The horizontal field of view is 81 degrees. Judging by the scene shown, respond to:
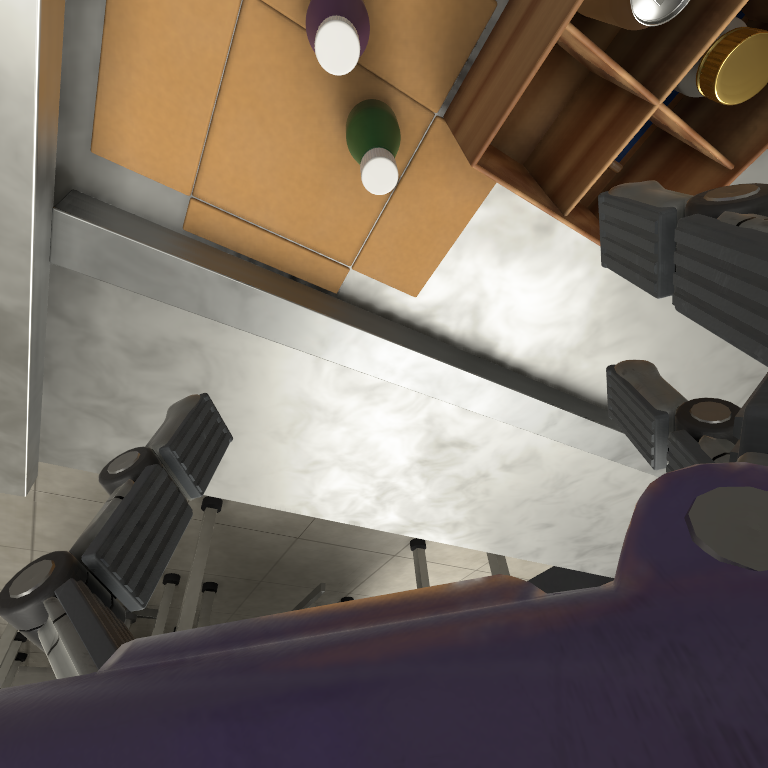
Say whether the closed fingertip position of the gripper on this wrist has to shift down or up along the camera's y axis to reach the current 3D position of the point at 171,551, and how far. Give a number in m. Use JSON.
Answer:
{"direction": "down", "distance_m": 0.049}

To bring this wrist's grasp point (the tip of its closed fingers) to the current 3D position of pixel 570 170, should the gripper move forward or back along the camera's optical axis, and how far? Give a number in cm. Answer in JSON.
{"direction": "forward", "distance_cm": 14.7}

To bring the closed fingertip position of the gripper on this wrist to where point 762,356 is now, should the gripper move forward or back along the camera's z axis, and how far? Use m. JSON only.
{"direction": "back", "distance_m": 0.073}

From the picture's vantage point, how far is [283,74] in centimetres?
30.1

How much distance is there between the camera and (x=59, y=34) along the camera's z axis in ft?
0.825

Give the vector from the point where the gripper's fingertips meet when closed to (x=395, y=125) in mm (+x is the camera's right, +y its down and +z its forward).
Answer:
(2, -168, 152)

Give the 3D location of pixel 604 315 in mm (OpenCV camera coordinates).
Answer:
(230, -71, 468)

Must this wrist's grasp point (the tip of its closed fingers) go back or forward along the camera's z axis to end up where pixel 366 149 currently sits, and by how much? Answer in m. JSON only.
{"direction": "forward", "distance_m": 0.127}

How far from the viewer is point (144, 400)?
1.667ft

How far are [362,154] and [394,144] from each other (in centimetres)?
2.5

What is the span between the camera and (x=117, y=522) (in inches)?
4.05

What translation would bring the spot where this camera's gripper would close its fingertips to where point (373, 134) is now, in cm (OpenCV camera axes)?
(-1.2, -15.0, 13.2)

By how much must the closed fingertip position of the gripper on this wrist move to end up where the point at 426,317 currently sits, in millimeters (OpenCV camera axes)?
(38, -62, 307)

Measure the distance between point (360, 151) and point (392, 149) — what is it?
0.066ft

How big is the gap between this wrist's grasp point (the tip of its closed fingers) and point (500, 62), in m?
0.227

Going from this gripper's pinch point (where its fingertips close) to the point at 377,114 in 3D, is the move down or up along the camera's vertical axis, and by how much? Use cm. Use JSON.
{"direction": "up", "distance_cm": 17.1}

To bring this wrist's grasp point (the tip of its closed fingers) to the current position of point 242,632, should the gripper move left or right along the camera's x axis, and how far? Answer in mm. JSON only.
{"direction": "left", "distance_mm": 19}

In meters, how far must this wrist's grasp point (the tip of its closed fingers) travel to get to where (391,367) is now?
0.304

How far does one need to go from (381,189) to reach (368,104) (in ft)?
0.271

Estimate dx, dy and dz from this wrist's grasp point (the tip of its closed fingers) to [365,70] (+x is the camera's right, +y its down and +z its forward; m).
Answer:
(-0.018, -0.207, 0.156)
